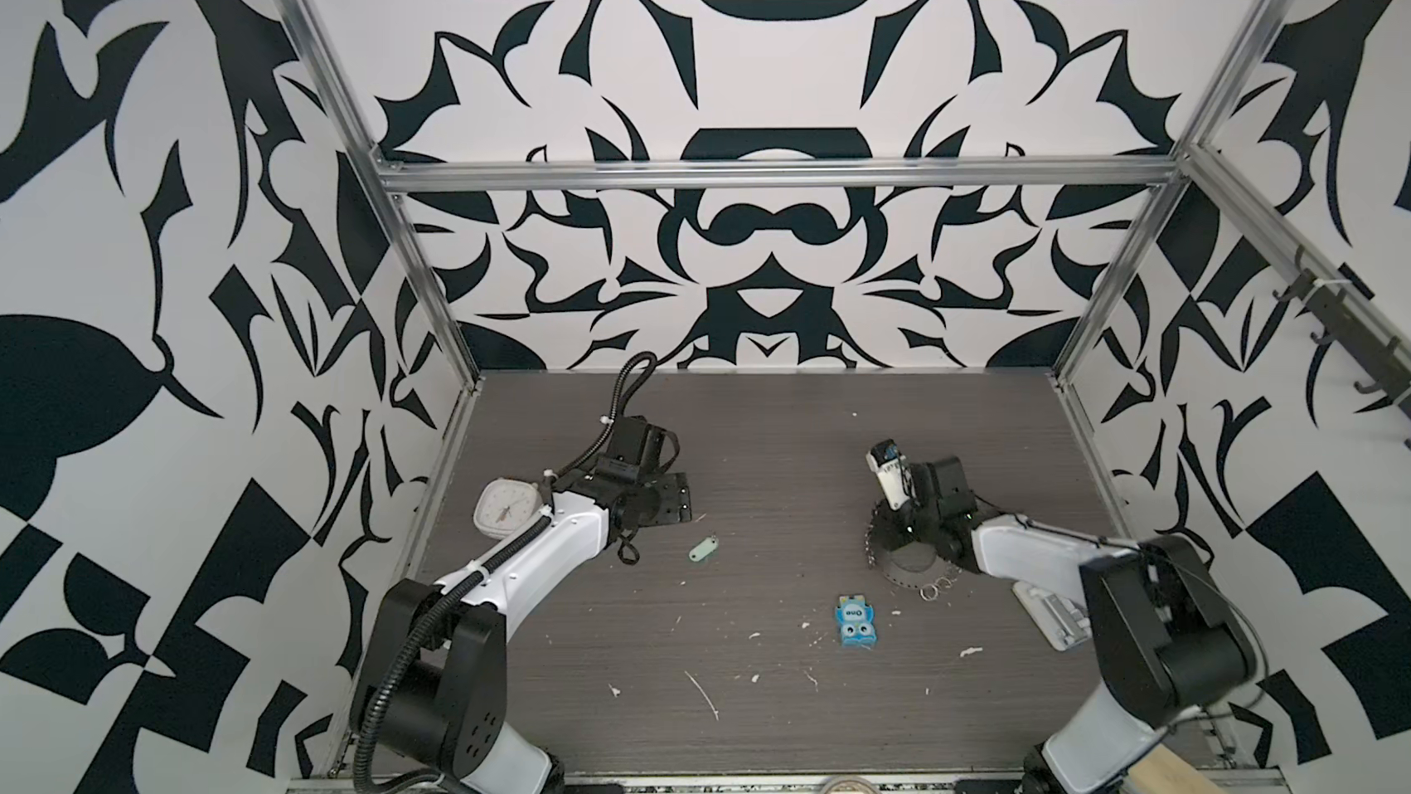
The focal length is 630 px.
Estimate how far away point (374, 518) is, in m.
0.953
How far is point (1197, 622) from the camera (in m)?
0.508
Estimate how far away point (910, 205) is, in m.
1.006
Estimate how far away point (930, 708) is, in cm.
84.5
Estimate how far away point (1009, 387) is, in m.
1.233
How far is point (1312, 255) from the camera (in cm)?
73.2
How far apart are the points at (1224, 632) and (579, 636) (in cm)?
74.9
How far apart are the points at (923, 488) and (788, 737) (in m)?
0.370
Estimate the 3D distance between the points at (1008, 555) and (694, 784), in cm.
47.5
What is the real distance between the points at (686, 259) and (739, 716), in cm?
72.7
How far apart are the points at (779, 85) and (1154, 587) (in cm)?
76.0
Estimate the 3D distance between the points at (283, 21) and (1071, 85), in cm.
102.5
